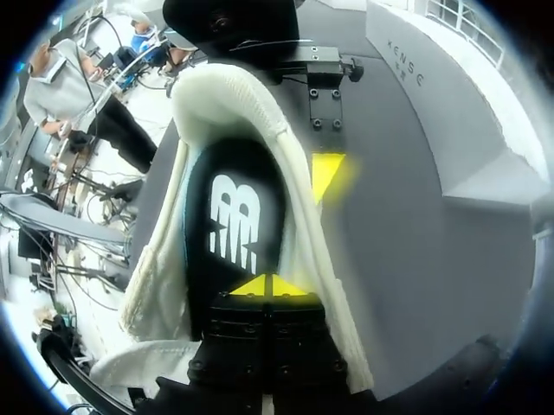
- Between the spot at pixel (x=158, y=252) and the spot at pixel (x=253, y=246), which is nearer the lens?
- the spot at pixel (x=158, y=252)
- Is the spot at pixel (x=313, y=175) at a shallower depth than the spot at pixel (x=139, y=239)? Reply YES or NO.
- YES
- camera to the spot at pixel (x=145, y=244) distance pls
- 0.189 metres
- i need the depth for the spot at pixel (x=335, y=109)
- 0.096 metres
- Where along the depth axis is the spot at pixel (x=325, y=293), counting from the camera?
- 0.074 metres
